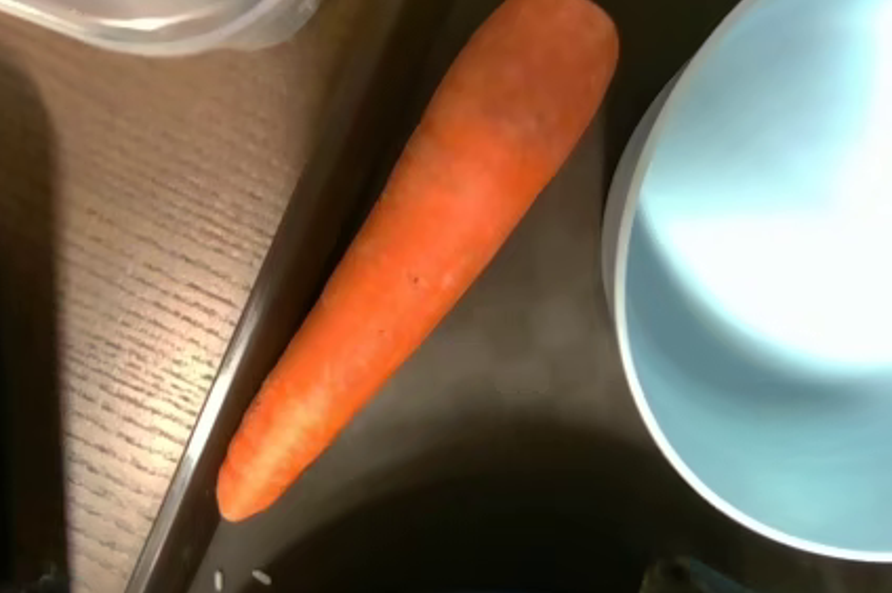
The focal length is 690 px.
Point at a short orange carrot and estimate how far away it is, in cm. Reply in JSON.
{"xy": [518, 93], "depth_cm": 12.8}
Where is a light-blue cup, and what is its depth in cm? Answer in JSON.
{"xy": [819, 205], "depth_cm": 15.8}
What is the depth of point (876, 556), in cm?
13.4
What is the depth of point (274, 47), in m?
0.154
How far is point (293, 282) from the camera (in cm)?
15.8
